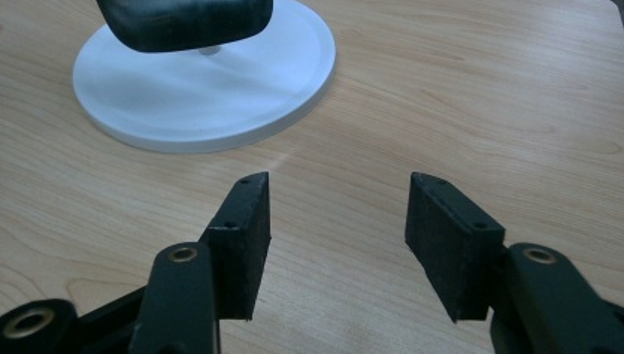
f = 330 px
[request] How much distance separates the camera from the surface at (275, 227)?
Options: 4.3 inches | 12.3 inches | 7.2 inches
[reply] 7.2 inches
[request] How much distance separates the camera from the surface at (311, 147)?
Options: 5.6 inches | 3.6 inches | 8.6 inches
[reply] 8.6 inches
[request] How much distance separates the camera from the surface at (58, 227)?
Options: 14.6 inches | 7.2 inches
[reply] 7.2 inches
